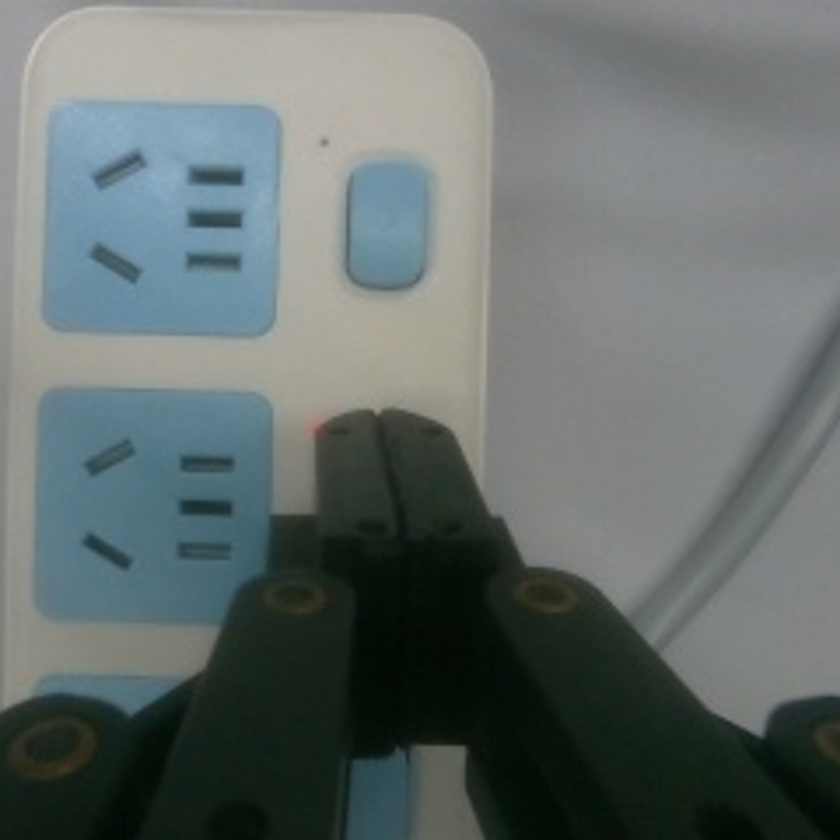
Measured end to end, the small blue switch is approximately 1.9 cm.
